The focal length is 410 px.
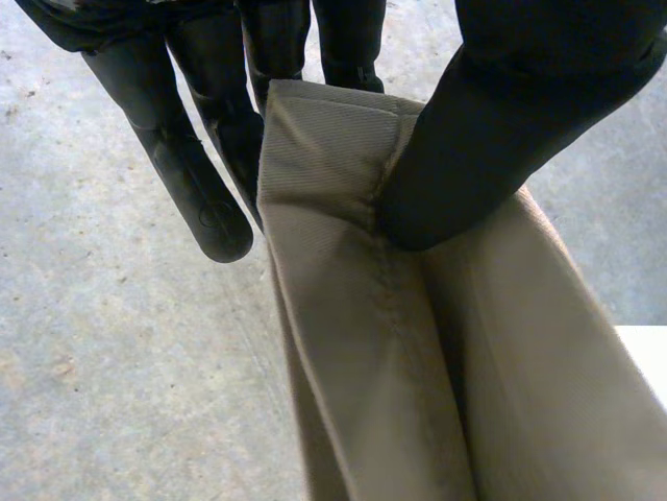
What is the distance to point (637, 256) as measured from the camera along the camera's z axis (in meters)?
1.009

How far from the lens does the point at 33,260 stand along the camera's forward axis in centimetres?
56.6

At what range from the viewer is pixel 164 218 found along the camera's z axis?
0.635 meters

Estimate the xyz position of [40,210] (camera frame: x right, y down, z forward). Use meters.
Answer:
(-0.419, -0.062, 0.578)

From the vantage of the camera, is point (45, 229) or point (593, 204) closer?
point (45, 229)

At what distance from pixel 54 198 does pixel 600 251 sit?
1.110 m

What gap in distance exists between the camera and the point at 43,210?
57.9cm

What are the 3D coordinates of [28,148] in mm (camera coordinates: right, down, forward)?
(-441, -152, 584)

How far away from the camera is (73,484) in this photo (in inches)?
21.36

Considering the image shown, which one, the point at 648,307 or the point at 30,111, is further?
the point at 648,307

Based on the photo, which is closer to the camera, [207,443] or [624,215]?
[207,443]

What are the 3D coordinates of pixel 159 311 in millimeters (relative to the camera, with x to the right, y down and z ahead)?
(-262, 86, 613)

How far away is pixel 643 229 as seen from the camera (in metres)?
1.029

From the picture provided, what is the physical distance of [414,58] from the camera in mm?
854

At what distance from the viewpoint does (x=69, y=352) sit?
1.852 feet

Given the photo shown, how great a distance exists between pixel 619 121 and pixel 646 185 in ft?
0.589

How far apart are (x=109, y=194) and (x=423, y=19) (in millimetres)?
720

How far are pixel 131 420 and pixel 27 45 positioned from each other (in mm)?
570

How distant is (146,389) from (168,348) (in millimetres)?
64

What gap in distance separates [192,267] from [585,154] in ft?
3.089

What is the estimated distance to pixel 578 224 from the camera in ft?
3.134
